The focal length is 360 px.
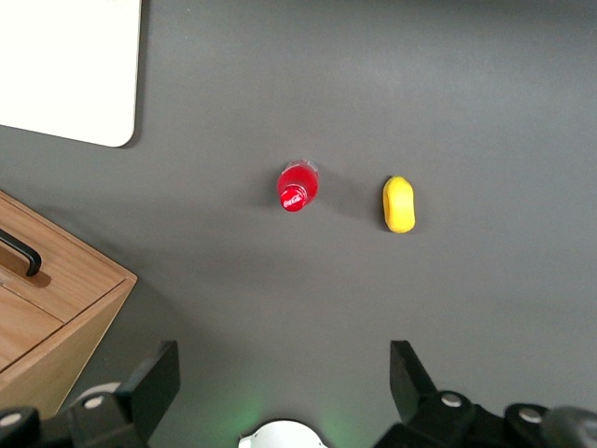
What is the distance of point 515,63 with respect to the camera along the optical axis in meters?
0.50

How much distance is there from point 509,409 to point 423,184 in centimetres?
48.9

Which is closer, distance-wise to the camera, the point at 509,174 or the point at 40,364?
the point at 40,364

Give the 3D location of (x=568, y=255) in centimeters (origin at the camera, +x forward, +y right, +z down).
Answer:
(57.2, 42.7, 5.0)

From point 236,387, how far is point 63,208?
17.17 inches

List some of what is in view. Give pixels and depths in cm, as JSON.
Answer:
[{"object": "cabinet", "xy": [52, 318], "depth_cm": 45.0}]

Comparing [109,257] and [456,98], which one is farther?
[109,257]

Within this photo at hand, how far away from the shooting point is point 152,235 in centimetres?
59.4

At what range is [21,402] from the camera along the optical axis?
0.44 meters

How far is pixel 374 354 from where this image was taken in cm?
63.8

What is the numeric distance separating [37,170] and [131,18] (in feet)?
0.93

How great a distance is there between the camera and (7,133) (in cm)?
55.7

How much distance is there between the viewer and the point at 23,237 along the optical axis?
0.53 m

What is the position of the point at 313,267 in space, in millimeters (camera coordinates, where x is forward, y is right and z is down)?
(597, 18, 71)

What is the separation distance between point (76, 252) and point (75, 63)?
286 millimetres

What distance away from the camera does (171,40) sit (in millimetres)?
509

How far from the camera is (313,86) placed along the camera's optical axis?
1.700 ft

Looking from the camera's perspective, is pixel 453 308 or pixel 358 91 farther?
pixel 453 308
